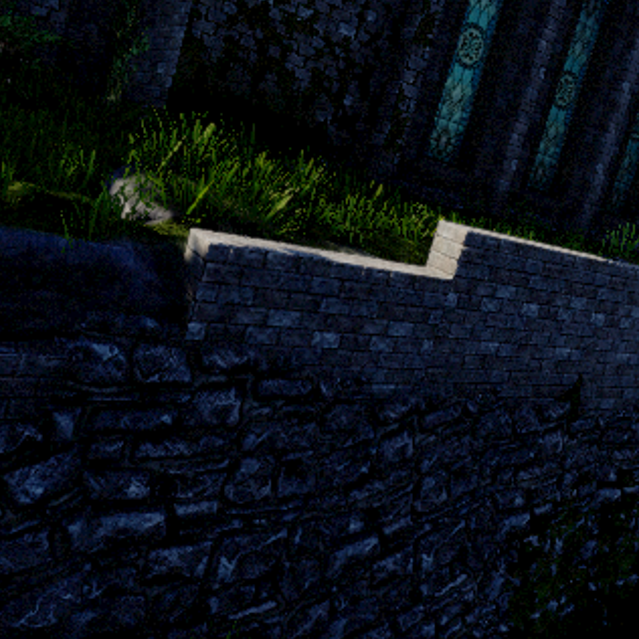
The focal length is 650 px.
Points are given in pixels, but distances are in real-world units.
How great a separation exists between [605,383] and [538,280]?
263 centimetres

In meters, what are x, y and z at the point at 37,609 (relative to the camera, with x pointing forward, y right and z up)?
(5.67, -2.20, -2.24)

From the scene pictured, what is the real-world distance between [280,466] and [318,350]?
122 cm

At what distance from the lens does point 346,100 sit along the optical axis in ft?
36.0

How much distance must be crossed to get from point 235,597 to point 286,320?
2.75 meters

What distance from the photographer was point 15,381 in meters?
5.42

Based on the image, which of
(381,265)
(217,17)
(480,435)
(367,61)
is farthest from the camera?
(367,61)

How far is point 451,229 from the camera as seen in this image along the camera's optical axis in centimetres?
746

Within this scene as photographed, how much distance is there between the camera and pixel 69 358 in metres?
5.56

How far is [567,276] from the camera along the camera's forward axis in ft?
27.6

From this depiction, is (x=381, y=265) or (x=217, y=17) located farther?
(x=217, y=17)

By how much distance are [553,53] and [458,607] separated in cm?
1046

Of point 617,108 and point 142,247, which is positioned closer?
point 142,247

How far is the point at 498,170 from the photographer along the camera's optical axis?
1280 centimetres

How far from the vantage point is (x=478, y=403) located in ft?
27.4

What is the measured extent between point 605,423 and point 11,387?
8.37 metres

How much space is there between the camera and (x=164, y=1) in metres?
10.2

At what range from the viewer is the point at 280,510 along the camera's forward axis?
694 centimetres

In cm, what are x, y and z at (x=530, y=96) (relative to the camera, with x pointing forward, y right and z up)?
(1246, 434, 457)

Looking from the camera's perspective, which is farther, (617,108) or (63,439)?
(617,108)

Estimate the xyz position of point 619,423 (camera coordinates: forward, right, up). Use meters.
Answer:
(10.21, 4.76, -1.60)

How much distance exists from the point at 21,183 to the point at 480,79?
9281 millimetres

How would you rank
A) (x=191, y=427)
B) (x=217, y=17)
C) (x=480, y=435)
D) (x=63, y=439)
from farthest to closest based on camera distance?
(x=217, y=17), (x=480, y=435), (x=191, y=427), (x=63, y=439)
